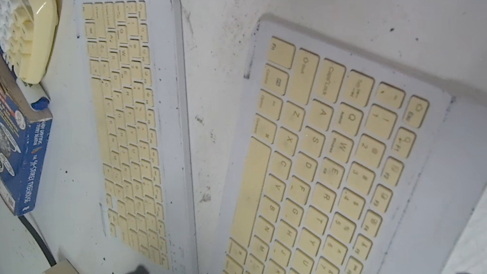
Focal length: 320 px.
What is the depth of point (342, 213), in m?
0.20
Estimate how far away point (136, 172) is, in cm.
31.6
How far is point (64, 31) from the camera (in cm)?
35.1
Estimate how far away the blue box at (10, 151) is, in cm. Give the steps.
True size ≈ 21.8 cm
Endpoints: (3, 60), (15, 214)
Size in the image = sqrt((15 - 3)^2 + (214 - 60)^2) = 154 px
Depth = focal length * true size / size in the image = 320 * 21.8 / 154 = 45.3 cm
